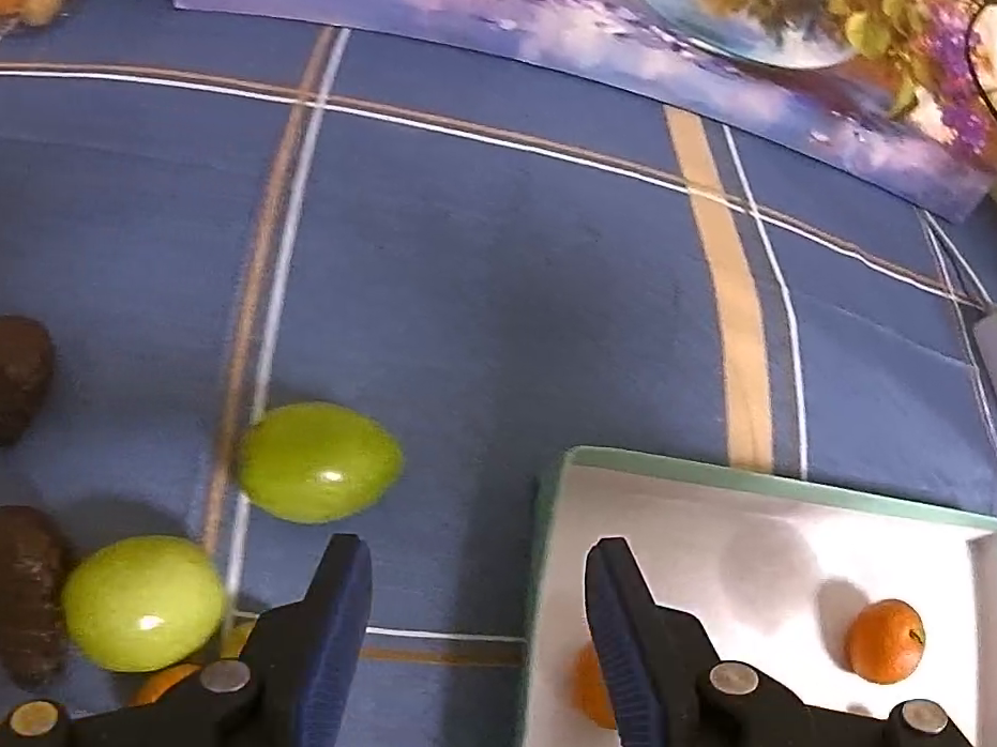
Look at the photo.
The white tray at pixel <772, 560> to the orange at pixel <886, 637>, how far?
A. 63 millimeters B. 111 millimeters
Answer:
A
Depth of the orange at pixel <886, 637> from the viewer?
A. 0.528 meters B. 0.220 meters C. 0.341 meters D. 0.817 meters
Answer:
B
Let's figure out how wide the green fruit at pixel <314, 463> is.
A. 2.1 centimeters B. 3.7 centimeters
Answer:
B
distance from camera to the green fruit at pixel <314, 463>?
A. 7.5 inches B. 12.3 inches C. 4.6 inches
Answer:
A
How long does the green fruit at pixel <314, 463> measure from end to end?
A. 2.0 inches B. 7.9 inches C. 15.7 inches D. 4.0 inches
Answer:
A
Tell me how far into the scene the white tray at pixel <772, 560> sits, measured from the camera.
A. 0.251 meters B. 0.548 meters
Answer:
A
